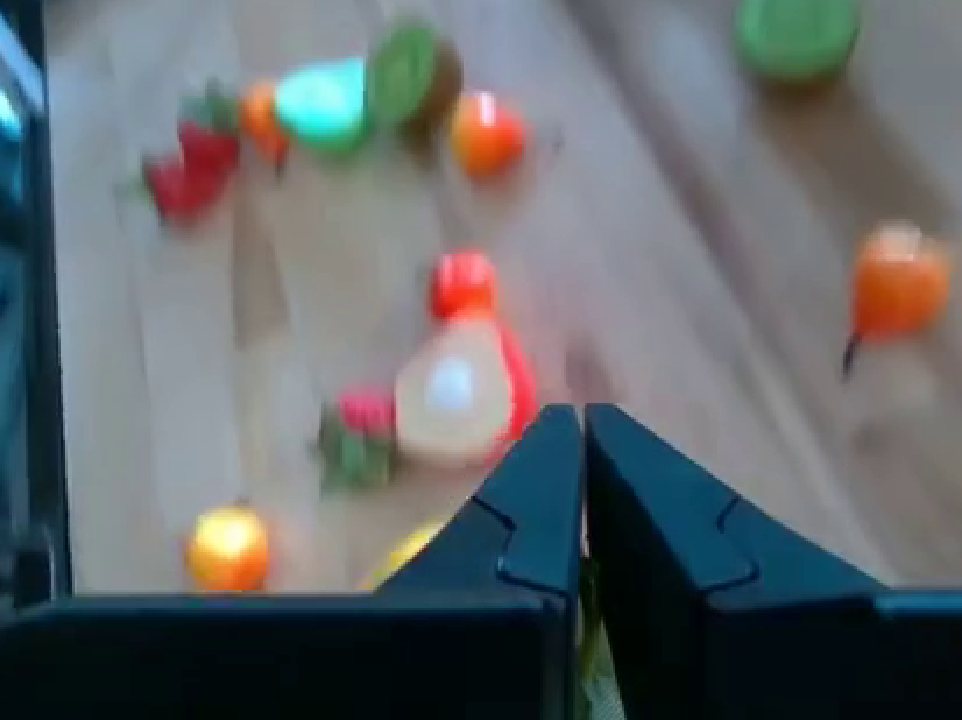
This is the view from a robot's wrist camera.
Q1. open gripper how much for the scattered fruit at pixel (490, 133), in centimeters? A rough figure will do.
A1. 3 cm wide.

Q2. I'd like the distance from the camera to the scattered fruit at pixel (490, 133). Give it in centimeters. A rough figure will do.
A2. 33 cm.

